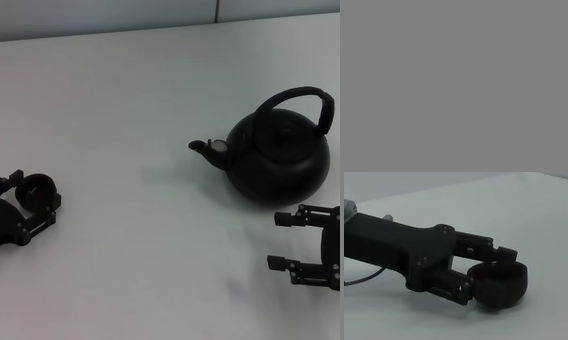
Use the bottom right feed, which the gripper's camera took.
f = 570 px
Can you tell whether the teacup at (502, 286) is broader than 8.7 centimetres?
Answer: no
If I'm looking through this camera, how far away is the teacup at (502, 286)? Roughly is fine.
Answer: 46 centimetres
